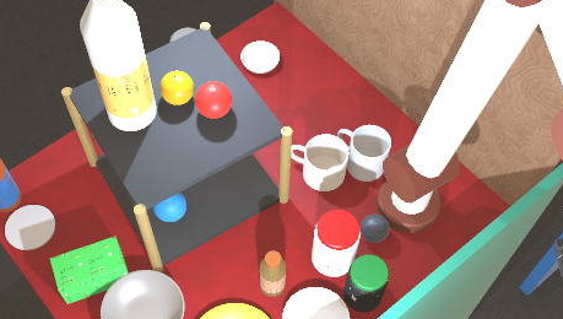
**Question:** In terms of depth, which comes first from the camera: the bottle seen at 272,274 or the mug seen at 368,146?
**Answer:** The bottle

**Question:** I need to know if the ball seen at 171,209 is closer than 200 centimetres to the camera.
**Answer:** Yes

**Question:** Which is nearer in depth, the spot at 283,201 or the spot at 528,241?
**Answer:** The spot at 283,201

**Question:** How far does the spot at 298,307 lie from the point of view of this shot (centimeters)?
**Answer:** About 139 centimetres

**Question:** Now find how far the spot at 283,201 is from the spot at 528,241. Measure in centimeters.
**Answer:** About 110 centimetres

**Question:** What's the as-the-crow-flies distance from the bottle seen at 272,274 to the ball seen at 171,209 (centimeters)?
**Answer:** About 25 centimetres

**Question:** How far away from the viewer does the spot at 314,38 sit (centimeters)?
**Answer:** About 175 centimetres

**Question:** Can you tell how far the spot at 241,303 is from the camera (centimeters)?
**Answer:** About 138 centimetres

